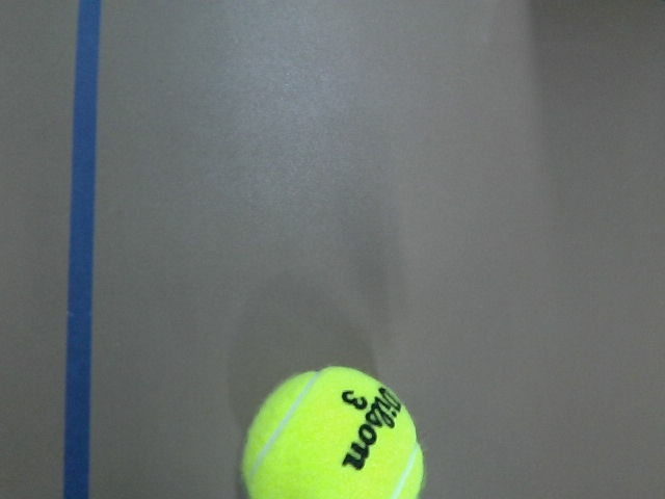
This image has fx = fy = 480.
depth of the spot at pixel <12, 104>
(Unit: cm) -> 21.9
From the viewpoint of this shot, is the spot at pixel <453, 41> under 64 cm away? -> yep
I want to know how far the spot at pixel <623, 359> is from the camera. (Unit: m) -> 0.258
